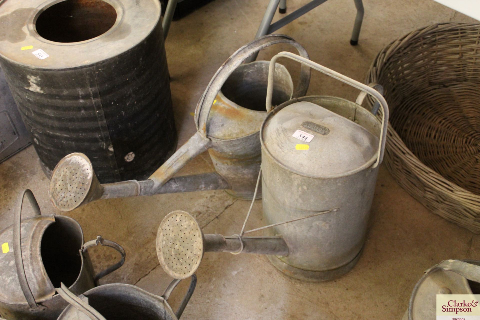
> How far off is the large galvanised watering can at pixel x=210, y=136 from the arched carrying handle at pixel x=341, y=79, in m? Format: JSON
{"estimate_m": 0.43}
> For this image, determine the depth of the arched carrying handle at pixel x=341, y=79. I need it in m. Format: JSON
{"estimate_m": 1.34}
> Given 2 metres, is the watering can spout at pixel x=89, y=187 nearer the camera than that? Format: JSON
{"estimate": true}
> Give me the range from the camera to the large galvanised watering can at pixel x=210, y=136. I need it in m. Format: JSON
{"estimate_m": 1.65}
